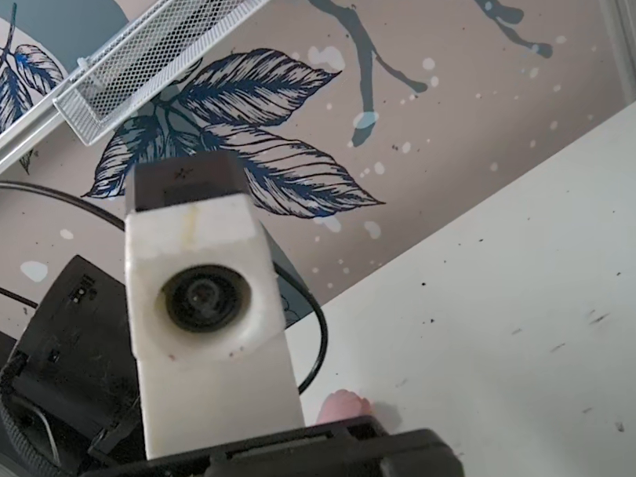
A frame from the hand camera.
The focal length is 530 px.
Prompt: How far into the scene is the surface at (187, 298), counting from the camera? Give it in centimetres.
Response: ~11.9 centimetres

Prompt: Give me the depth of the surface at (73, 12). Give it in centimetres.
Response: ~56.8 centimetres

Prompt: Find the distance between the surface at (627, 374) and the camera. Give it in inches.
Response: ~16.1 inches

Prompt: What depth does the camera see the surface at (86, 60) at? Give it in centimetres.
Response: ~53.4 centimetres

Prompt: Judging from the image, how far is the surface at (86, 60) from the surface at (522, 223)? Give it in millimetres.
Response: ~478 millimetres

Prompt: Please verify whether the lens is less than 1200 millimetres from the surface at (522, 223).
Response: Yes

